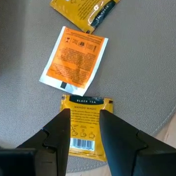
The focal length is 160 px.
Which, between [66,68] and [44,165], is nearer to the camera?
[44,165]

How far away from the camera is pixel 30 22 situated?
22.9cm

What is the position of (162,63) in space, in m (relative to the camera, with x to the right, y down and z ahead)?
(0.093, -0.030, 0.209)

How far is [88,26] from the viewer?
0.714ft

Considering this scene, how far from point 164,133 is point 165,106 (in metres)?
0.03

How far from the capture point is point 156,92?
206mm

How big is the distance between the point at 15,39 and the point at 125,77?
0.550 feet

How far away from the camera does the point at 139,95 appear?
0.21 m

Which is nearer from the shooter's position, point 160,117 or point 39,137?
point 39,137

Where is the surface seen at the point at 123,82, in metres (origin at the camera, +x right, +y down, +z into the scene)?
(0.045, -0.008, 0.210)

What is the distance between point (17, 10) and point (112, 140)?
239 millimetres

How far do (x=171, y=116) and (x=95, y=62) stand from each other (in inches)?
4.47

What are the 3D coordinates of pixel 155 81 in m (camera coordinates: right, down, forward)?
(0.084, -0.009, 0.208)

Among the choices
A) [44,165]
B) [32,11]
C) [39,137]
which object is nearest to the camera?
[44,165]

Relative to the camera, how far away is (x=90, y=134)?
0.20 metres

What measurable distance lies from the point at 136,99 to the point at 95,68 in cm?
6.4

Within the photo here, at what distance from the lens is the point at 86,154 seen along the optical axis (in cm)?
19.9

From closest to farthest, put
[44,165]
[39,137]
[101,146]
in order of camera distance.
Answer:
[44,165] < [39,137] < [101,146]

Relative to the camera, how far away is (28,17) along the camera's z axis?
230 mm

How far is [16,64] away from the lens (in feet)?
0.74

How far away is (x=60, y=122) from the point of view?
0.267ft

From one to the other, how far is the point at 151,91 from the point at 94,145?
9.8 centimetres

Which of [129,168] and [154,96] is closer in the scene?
[129,168]
